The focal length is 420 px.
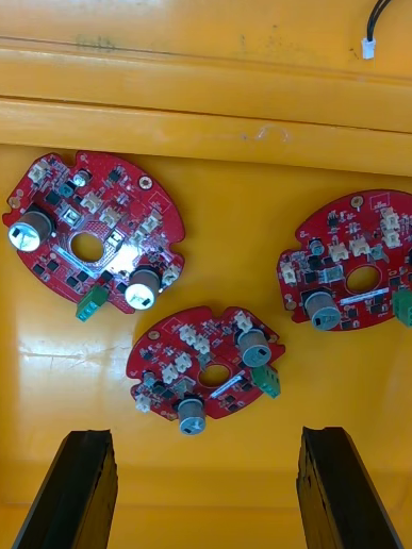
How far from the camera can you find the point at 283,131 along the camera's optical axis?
14.2 cm

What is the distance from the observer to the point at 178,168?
210 millimetres

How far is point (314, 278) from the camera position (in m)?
0.229

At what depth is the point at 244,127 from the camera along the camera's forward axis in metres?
0.141

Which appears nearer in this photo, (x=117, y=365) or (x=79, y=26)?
(x=79, y=26)

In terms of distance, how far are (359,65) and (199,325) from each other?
156 mm

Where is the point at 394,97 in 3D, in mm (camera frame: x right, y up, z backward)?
(88, 83, -188)

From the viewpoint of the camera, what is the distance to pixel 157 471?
1.010ft

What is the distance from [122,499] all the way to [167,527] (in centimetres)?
3.8

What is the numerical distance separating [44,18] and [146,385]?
0.200 meters

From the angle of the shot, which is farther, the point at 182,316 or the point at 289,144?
the point at 182,316

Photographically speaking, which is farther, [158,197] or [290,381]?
[290,381]

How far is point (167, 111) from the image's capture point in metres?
0.139

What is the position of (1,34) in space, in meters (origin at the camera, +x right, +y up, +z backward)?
(-0.093, 0.109, -0.182)

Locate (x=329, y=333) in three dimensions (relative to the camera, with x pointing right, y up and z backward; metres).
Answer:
(0.076, -0.036, -0.258)

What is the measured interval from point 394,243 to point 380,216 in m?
0.017

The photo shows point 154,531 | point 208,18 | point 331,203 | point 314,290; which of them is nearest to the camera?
point 208,18

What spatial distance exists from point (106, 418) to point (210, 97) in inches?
8.39

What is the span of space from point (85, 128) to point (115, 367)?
16.6 cm

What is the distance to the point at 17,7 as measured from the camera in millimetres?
177

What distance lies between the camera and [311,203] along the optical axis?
0.721ft

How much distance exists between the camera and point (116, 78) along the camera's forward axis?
177 mm

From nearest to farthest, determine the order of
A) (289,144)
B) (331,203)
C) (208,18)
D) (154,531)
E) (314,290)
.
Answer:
(289,144), (208,18), (331,203), (314,290), (154,531)
